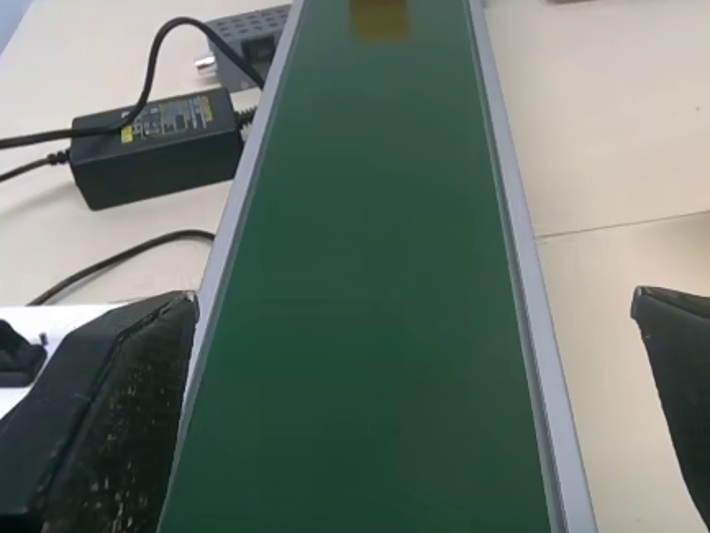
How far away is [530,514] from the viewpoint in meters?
0.13

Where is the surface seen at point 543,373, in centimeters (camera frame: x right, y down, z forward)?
(4.6, 2.6, 15.6)

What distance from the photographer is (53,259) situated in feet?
1.05

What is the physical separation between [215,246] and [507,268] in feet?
0.29

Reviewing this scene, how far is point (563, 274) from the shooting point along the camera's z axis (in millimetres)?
274

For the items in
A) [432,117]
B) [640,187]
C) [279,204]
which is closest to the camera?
[279,204]

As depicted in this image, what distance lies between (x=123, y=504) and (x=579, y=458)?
0.10 metres

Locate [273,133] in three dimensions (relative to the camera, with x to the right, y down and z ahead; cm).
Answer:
(-3.1, -5.1, 24.5)

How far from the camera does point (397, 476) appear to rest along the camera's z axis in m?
0.14

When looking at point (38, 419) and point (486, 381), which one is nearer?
point (38, 419)

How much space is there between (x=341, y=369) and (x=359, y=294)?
2.6cm

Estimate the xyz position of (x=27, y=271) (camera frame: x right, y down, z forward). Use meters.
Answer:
(-0.160, 0.002, 0.316)

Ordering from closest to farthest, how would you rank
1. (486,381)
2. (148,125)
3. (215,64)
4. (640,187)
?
(486,381), (640,187), (148,125), (215,64)

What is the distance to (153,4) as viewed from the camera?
1.779 feet

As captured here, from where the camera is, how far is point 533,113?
368mm

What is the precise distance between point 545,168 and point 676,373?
10.07 inches

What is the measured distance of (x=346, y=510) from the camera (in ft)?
0.45

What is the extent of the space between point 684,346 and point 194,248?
0.860ft

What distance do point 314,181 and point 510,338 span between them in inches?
3.59

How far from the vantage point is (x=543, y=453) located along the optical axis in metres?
0.14

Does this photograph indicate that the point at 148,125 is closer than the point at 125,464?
No

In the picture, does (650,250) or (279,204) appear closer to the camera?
(279,204)

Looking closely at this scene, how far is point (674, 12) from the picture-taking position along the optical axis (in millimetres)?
445
